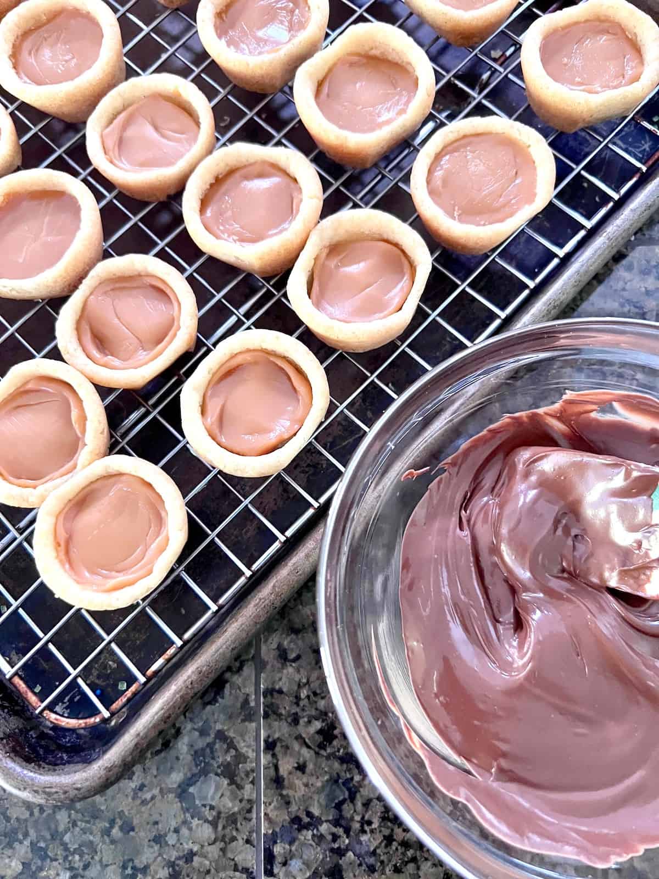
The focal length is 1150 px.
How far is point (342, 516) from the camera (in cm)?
30.4
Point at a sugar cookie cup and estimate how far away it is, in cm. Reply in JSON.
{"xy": [68, 495], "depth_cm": 32.7}
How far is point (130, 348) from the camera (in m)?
0.342
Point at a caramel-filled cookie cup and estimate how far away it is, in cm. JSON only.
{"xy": [111, 534], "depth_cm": 32.6}
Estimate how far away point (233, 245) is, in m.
0.340
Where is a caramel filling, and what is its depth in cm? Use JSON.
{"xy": [112, 533], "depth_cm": 32.6}
